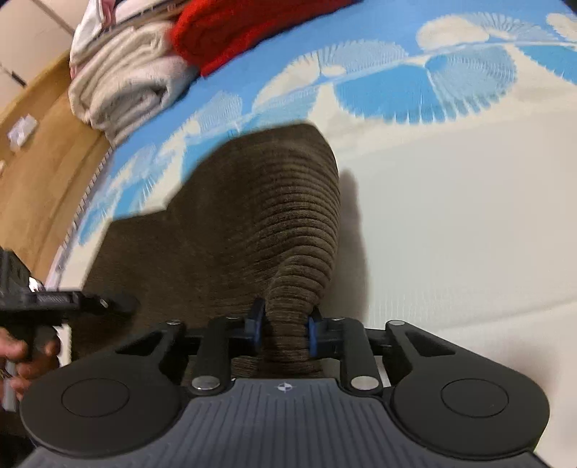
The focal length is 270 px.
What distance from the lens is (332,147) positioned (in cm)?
30.1

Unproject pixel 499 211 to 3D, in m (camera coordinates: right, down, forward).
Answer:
(0.170, -0.024, 0.169)

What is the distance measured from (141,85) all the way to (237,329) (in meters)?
0.982

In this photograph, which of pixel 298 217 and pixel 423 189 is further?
pixel 423 189

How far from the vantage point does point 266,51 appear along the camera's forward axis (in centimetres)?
59.4

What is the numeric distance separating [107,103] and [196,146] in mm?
712

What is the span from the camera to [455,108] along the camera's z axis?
0.235m

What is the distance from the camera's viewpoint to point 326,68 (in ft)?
1.318

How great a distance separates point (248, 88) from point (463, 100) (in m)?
0.439

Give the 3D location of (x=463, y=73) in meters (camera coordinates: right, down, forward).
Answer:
(0.229, -0.221, 0.248)

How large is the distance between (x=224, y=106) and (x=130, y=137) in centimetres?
68.1

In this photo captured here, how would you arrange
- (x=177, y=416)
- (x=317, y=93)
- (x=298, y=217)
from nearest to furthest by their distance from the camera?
(x=177, y=416) < (x=298, y=217) < (x=317, y=93)

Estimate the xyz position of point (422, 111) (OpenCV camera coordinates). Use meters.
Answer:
(0.152, -0.149, 0.257)

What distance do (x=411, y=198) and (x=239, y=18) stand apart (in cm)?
73.9

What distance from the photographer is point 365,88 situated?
32.5 cm

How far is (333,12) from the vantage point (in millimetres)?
549

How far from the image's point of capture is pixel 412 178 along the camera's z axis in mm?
227

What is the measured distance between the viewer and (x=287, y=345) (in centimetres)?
12.0

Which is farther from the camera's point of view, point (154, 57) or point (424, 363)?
point (154, 57)

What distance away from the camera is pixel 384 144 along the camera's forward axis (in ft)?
0.864

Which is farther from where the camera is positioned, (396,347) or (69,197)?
(69,197)

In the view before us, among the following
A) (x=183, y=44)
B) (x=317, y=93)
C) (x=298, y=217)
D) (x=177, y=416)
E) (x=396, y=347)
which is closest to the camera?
(x=177, y=416)

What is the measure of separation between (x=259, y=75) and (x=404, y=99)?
377 millimetres
